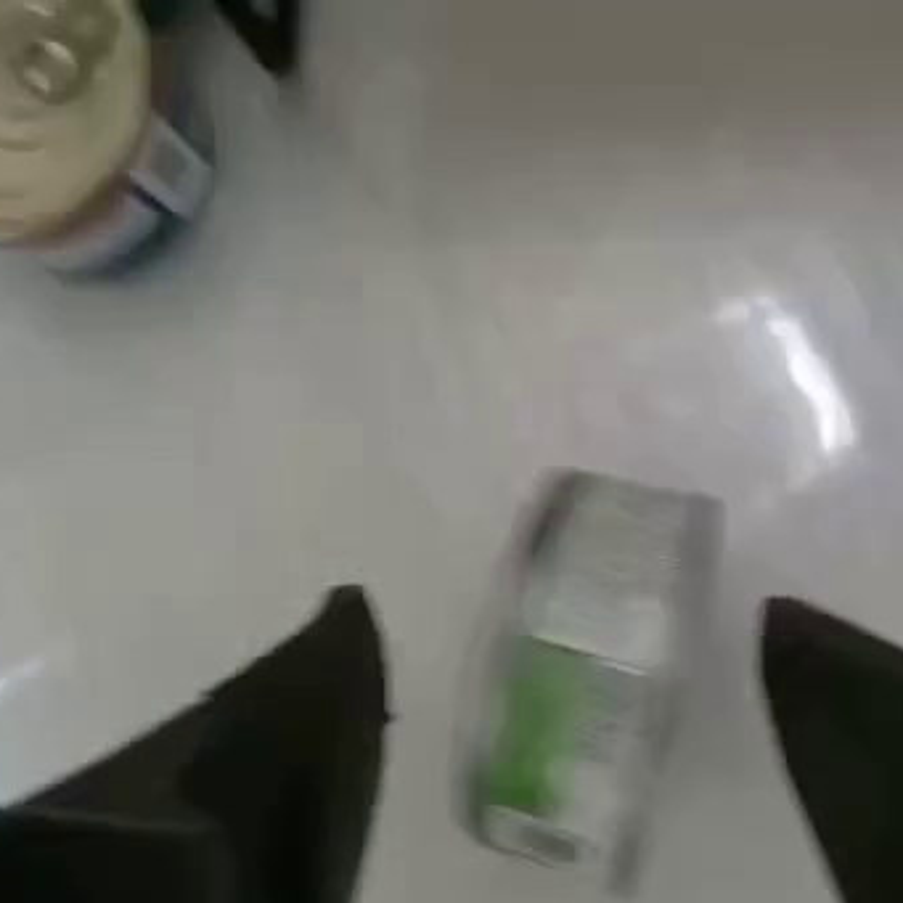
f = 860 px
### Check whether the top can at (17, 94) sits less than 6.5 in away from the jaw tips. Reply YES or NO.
NO

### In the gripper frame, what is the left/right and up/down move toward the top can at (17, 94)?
left by 5.7 in, then up by 2.9 in

